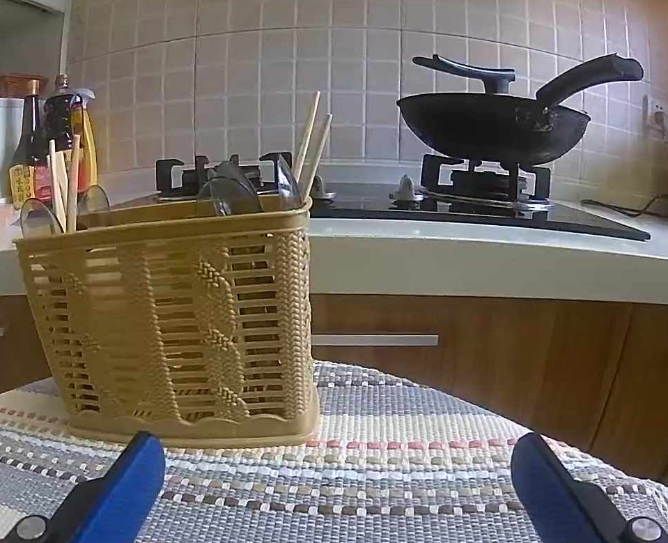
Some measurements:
**Question:** Could you estimate how much farther the spot at column 481, row 242 is from the camera than the spot at column 438, row 429 (centimeters)?
**Answer:** roughly 8.3 centimeters

**Question:** What's the distance from my viewpoint to the spot at column 466, row 210 (centimeters)?
**Answer:** roughly 50.9 centimeters

**Question:** I'm wondering how far the spot at column 506, row 162 is from the spot at column 481, row 242. In centimeters, please.
**Answer:** roughly 29.8 centimeters

**Question:** Range to the spot at column 137, row 346 (centimeters)?
**Answer:** roughly 23.1 centimeters

**Question:** Tell me the distance from the viewpoint to the spot at column 248, row 99. In centimeters, please.
**Answer:** roughly 88.4 centimeters

**Question:** What is the depth value of the spot at column 506, row 162 (centimeters)?
**Answer:** roughly 58.0 centimeters

**Question:** If I drew a straight line from the spot at column 137, row 346 to the spot at column 510, row 410, how long would it be (centimeters)?
**Answer:** roughly 37.6 centimeters

